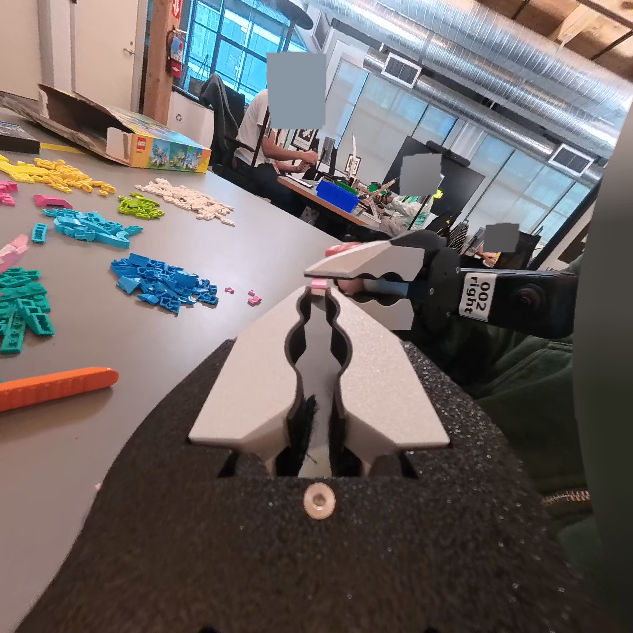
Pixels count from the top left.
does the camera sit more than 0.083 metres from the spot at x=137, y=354 Yes
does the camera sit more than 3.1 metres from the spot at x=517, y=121 Yes
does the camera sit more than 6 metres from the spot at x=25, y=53 No
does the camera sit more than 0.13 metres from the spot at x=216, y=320 Yes
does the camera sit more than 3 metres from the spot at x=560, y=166 Yes
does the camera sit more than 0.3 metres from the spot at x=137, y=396 No
